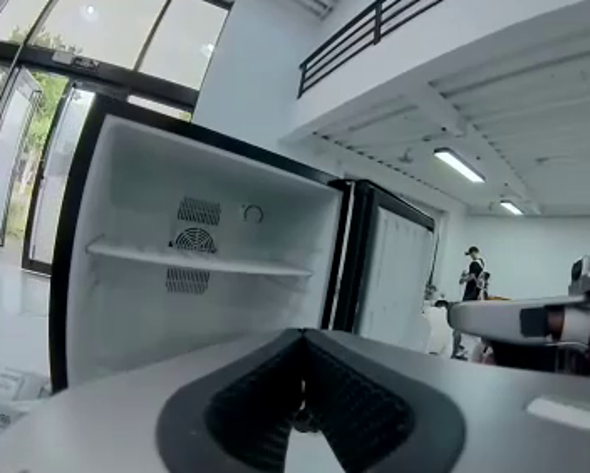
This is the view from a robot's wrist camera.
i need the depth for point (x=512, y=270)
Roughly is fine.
approximately 4.2 m
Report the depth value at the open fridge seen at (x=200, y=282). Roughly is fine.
approximately 0.5 m
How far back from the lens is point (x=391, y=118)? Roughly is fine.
approximately 2.4 m
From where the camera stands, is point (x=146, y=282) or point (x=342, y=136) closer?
point (x=146, y=282)
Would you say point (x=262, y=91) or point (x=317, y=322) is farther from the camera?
point (x=262, y=91)
